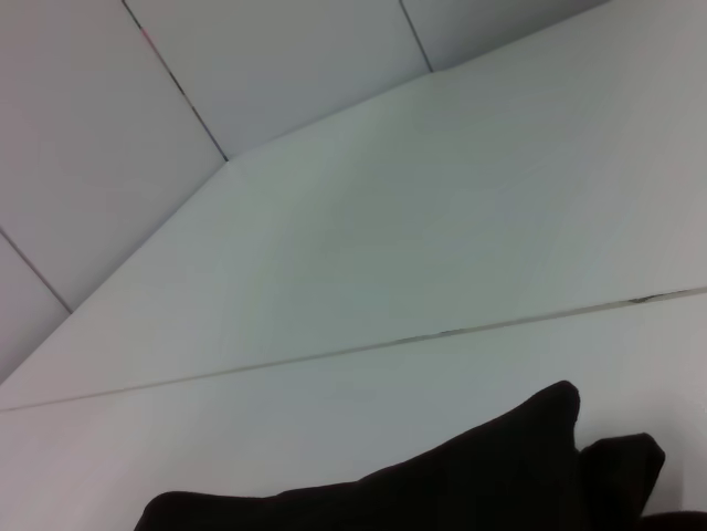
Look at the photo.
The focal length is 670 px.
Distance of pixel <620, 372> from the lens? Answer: Its depth is about 31.4 cm.
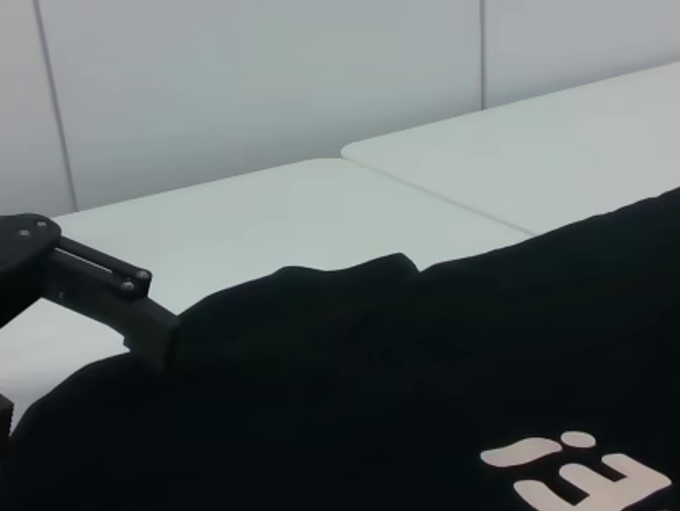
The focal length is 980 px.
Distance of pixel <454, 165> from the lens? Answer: Its depth is about 80.2 cm.
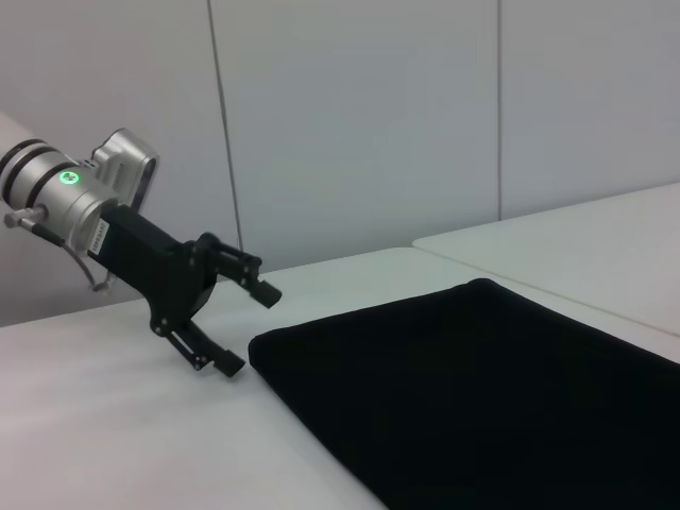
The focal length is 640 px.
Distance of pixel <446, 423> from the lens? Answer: Its depth is about 41.6 cm.
